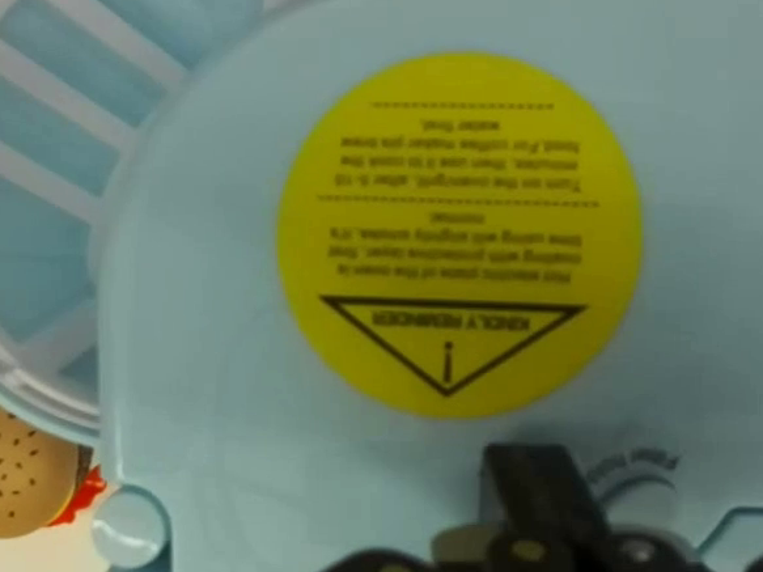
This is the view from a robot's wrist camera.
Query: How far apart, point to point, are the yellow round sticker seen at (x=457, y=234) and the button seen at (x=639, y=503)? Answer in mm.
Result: About 59 mm
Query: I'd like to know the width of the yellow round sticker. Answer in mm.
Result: About 65 mm
